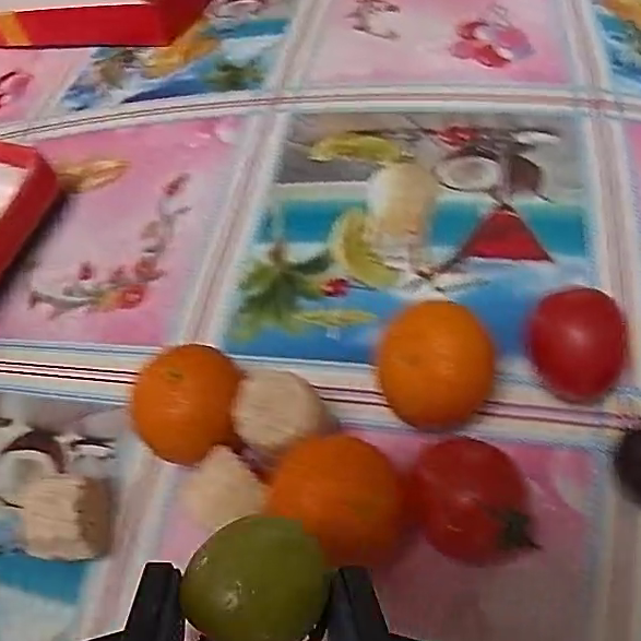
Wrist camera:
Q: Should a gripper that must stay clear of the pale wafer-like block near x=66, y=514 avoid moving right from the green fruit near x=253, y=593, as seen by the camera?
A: no
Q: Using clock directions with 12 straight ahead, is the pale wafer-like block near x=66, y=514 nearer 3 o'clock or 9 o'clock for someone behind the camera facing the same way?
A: 9 o'clock
